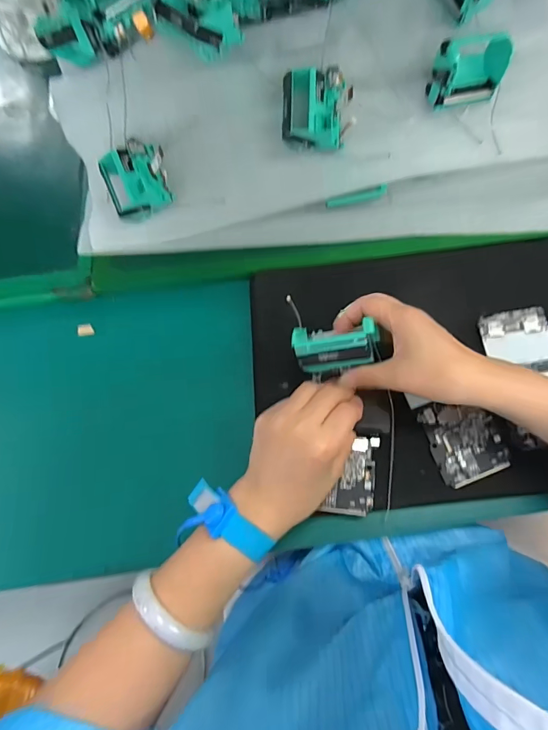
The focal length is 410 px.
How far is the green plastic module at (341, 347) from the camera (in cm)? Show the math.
Edge pixels: (292, 350), (380, 338)
True size ≈ 7.3 cm
Size in pixels = √((380 − 292)² + (350 − 338)²) = 89 px
Depth = focal length × true size ÷ size in pixels = 410 × 7.3 ÷ 89 = 33.6 cm
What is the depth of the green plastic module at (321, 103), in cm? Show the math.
Edge pixels: (317, 68), (317, 150)
True size ≈ 7.9 cm
Size in pixels = 150 − 68 = 82 px
Depth = focal length × true size ÷ size in pixels = 410 × 7.9 ÷ 82 = 39.5 cm
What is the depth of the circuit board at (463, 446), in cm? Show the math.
Edge pixels: (432, 403), (467, 486)
True size ≈ 8.3 cm
Size in pixels = √((467 − 432)² + (486 − 403)²) = 90 px
Depth = focal length × true size ÷ size in pixels = 410 × 8.3 ÷ 90 = 37.8 cm
